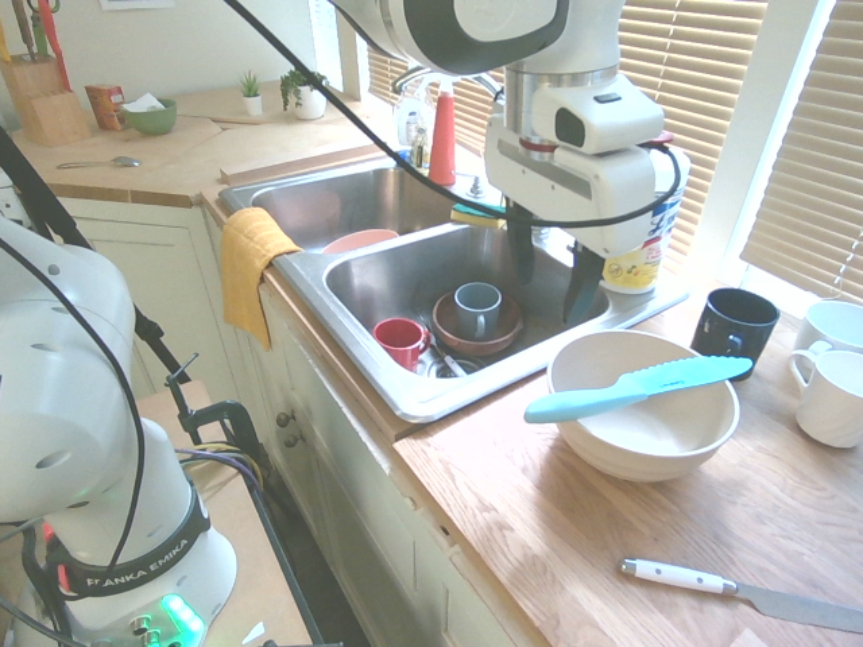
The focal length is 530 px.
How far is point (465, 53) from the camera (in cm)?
33.1
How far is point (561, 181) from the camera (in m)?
0.43
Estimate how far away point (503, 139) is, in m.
0.50
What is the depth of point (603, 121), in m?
0.36
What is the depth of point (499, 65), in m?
0.35
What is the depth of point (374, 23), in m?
0.39
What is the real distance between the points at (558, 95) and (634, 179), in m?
0.08
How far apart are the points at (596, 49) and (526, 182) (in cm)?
12.9
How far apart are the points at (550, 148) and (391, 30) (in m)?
0.15
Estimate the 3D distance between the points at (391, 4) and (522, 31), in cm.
8.7
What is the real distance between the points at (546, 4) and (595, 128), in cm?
8.2
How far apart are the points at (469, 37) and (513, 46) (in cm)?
3.0
